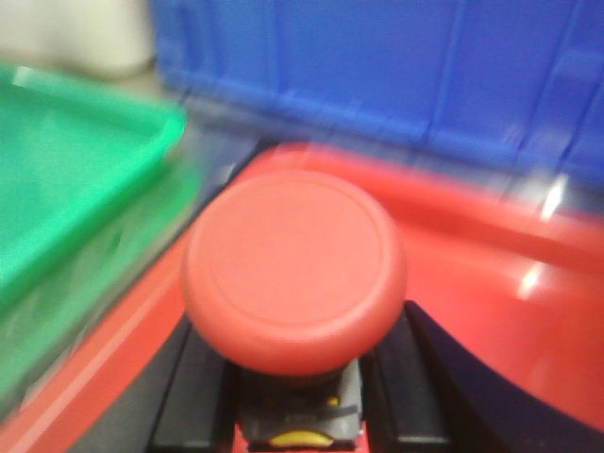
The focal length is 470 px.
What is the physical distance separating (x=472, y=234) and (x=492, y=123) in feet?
0.337

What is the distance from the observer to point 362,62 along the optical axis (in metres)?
0.349

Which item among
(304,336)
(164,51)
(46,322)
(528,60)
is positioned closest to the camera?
(304,336)

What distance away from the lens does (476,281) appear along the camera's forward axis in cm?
26.2

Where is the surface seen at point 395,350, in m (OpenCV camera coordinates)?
(0.019, 0.028, 0.095)

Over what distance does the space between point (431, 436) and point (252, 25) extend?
350 millimetres

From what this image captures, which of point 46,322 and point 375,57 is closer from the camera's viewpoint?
point 46,322

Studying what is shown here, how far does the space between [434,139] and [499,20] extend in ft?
0.306

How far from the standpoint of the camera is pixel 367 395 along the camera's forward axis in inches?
3.74

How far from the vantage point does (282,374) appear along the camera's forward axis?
2.75 inches

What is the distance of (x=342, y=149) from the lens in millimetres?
360

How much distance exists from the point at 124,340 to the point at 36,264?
0.262 feet

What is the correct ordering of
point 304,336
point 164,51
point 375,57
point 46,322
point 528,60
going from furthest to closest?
point 164,51 → point 375,57 → point 528,60 → point 46,322 → point 304,336

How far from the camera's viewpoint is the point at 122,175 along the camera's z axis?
288mm

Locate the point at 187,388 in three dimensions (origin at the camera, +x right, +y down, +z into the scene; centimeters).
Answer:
(-2.0, 3.2, 8.4)

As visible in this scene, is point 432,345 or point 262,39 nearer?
point 432,345

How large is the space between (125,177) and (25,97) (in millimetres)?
197

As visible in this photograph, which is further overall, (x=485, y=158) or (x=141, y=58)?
(x=141, y=58)

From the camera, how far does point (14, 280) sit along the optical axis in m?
0.237

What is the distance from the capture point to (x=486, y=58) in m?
0.307

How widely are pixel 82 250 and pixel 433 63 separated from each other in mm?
258

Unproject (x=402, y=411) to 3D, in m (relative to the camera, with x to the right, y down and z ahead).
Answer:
(0.018, 0.035, 0.082)

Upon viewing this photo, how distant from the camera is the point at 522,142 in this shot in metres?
0.332
